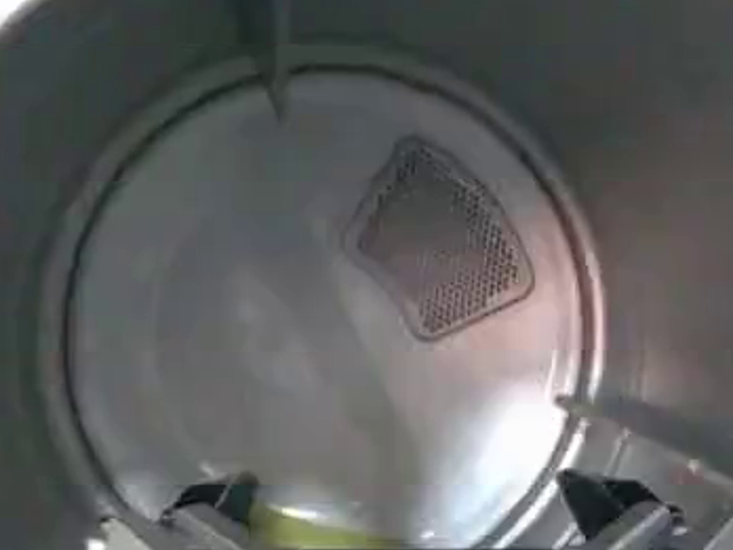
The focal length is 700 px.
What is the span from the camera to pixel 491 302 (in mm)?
826

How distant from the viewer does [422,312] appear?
826mm

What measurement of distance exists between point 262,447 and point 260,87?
0.42m

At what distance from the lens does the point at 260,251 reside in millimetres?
809

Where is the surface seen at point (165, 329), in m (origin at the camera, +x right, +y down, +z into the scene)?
(-0.235, 0.064, 0.813)

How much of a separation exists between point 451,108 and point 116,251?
41.0 cm

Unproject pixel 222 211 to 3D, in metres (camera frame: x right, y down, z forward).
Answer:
(-0.165, -0.072, 0.799)

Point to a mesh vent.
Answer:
(434,241)

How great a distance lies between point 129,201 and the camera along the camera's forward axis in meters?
0.78

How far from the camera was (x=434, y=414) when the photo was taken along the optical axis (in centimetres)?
84.2

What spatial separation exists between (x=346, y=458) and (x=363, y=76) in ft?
1.48

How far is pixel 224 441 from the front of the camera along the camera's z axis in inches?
32.91

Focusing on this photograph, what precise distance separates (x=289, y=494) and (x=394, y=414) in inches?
6.39

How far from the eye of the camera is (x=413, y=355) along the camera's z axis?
83.4 cm

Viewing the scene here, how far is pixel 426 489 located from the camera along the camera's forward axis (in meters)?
0.85
